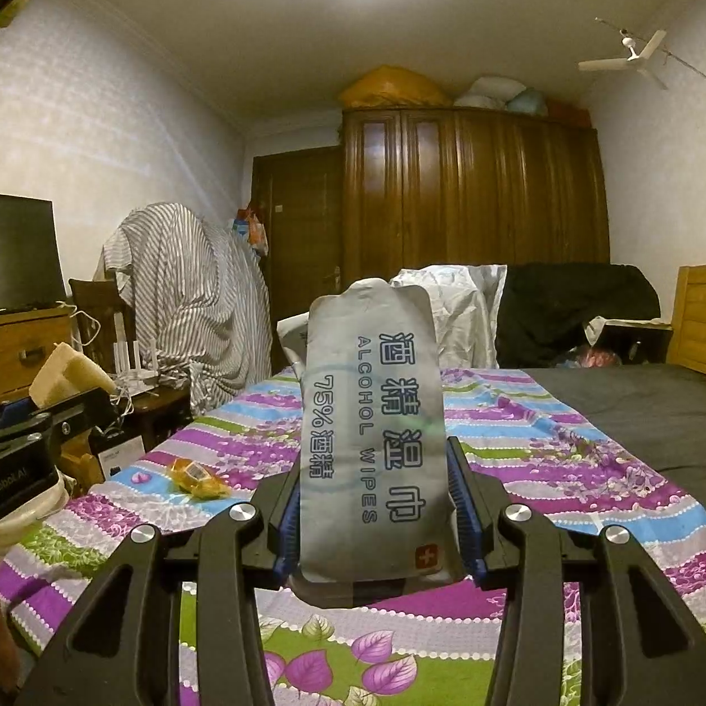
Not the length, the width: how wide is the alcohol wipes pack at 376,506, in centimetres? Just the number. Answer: 4.1
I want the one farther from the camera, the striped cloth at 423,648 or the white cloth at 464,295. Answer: white cloth
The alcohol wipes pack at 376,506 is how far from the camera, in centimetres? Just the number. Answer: 8.7
